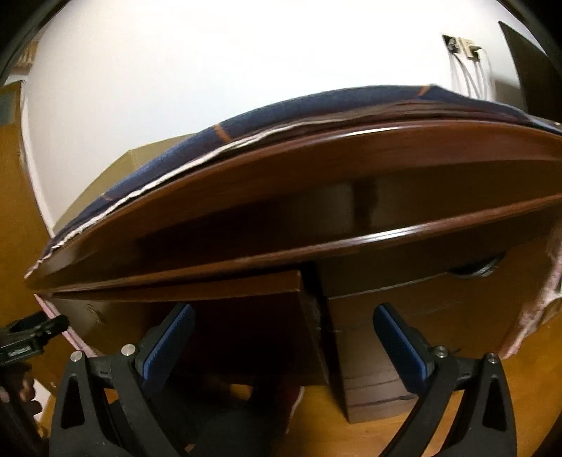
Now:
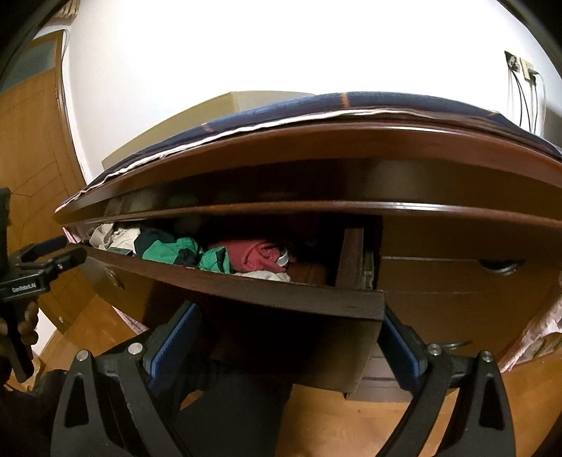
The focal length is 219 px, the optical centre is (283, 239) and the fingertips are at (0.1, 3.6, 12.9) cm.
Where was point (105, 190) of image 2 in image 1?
[60, 258]
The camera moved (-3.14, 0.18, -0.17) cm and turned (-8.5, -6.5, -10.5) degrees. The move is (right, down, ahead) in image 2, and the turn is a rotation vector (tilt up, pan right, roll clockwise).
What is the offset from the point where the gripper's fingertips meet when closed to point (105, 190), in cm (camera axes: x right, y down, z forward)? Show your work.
In image 1: (60, 258)
Lens distortion: too large to triangulate
Estimated depth ≈ 16.9 cm
Right of the camera ≈ -18.8 cm
Down from the camera ≈ -5.1 cm
Offset = (right, down, depth) - fingertips = (-18.8, -5.1, 16.9) - (0.1, 3.6, 12.9) = (-18.9, -8.7, 4.0) cm
Would the fingertips close on that exact spot? no
